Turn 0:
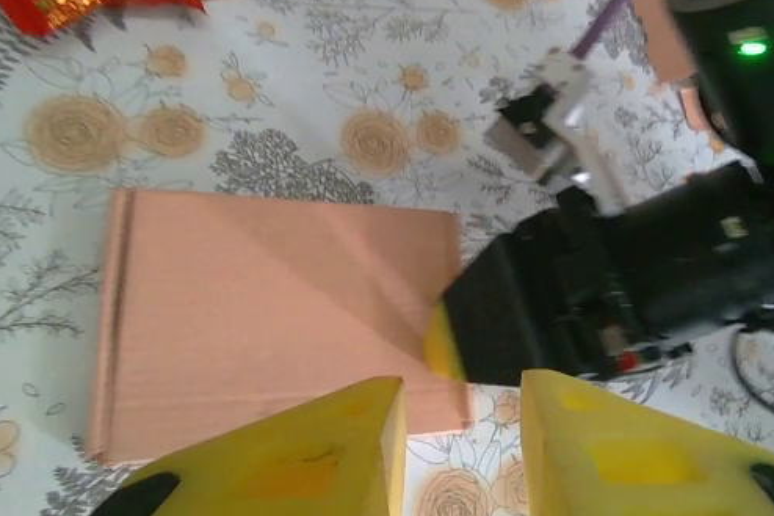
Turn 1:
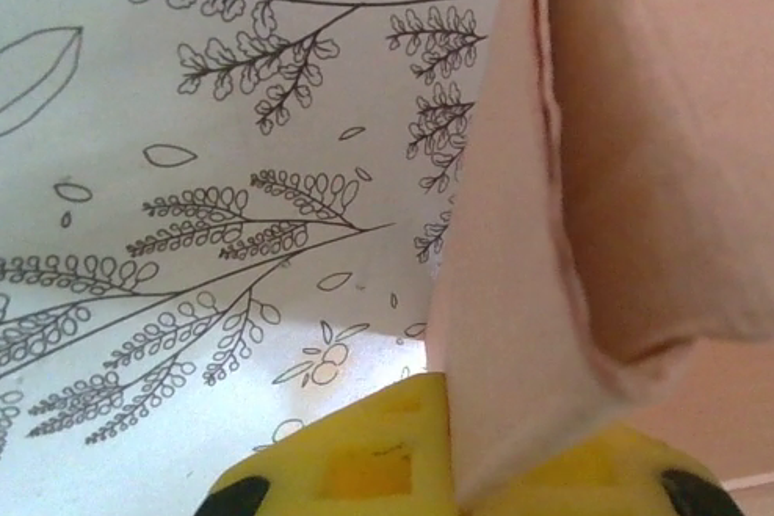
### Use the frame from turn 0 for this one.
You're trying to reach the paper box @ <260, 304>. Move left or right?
left

